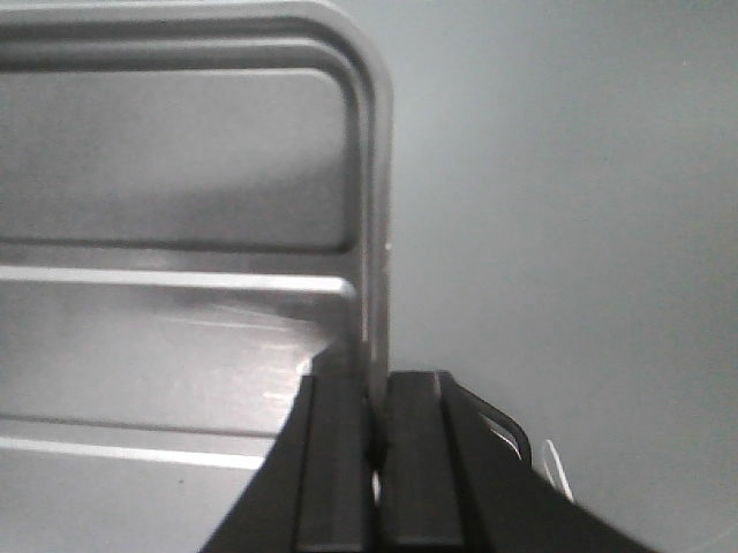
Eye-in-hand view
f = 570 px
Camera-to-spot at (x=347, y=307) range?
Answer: Roughly 0.131m
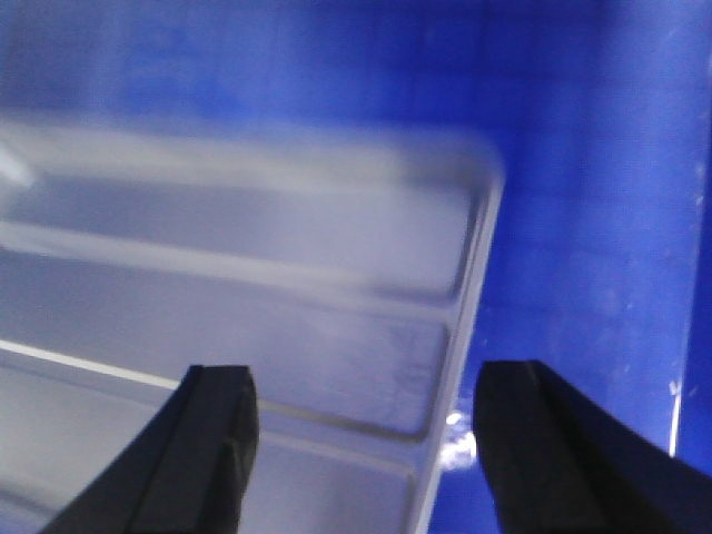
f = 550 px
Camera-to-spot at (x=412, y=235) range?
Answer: Roughly 0.266m
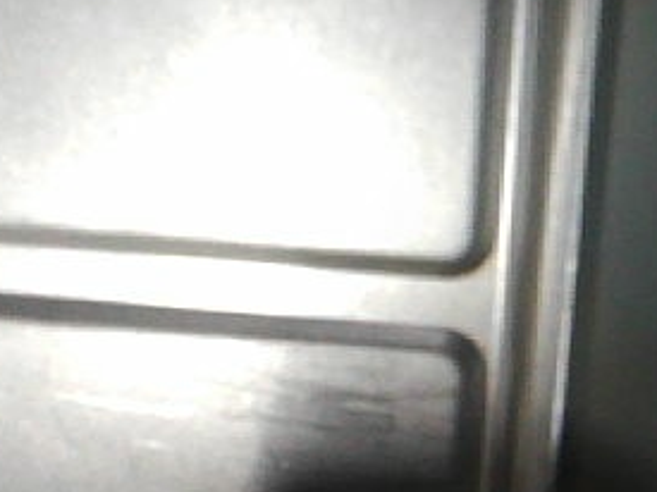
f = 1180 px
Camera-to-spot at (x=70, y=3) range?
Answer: Roughly 0.124m
